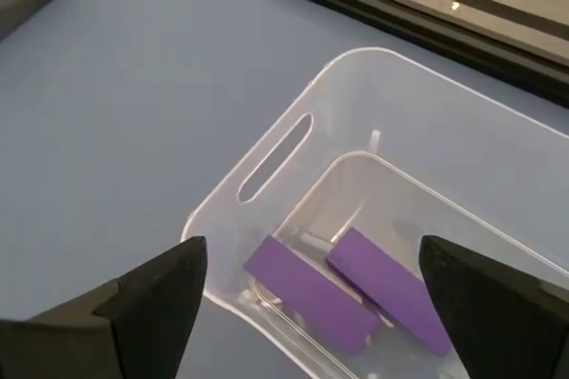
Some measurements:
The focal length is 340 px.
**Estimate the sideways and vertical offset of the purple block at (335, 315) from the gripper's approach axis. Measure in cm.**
You'd move 1.9 centimetres to the right and 6.5 centimetres down.

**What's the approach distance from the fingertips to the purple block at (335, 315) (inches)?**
Looks like 1.8 inches.

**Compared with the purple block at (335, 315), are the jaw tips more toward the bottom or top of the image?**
The jaw tips are nearer the top of the image than the purple block at (335, 315).

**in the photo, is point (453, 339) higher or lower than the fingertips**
In the photo, point (453, 339) appears lower than the fingertips.

